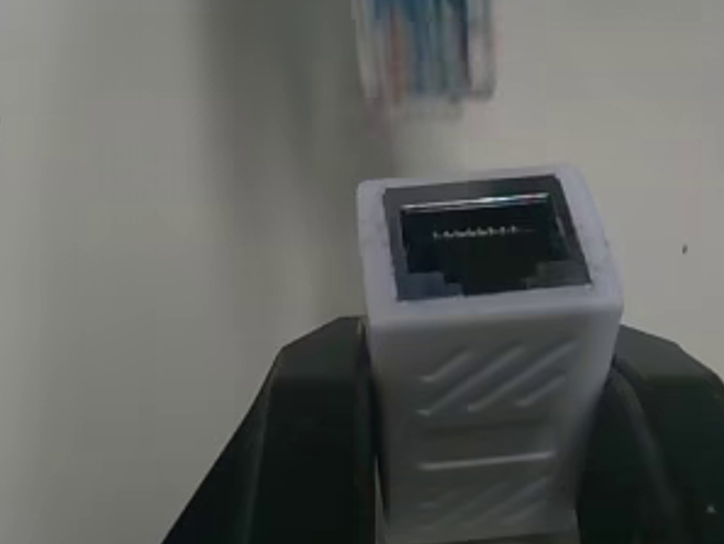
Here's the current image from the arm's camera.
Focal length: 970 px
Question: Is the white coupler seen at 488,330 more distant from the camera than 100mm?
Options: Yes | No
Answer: No

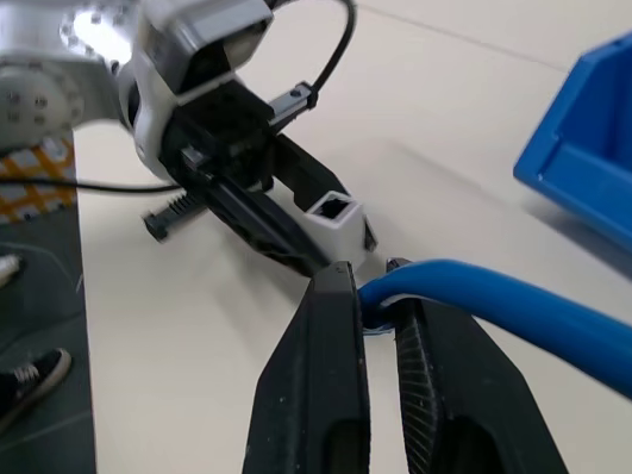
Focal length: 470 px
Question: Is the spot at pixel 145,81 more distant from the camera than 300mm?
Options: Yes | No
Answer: No

